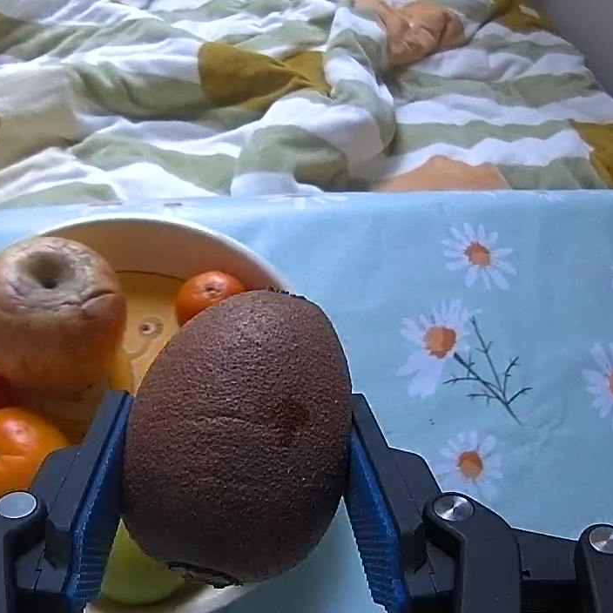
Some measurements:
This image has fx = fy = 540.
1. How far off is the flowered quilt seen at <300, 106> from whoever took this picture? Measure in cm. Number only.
57.0
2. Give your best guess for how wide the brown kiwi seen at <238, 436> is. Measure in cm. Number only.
4.4
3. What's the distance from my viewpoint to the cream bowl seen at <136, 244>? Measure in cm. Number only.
27.7
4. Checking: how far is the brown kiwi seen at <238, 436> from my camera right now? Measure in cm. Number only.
9.5
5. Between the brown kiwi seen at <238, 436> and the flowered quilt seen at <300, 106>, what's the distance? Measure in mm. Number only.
523
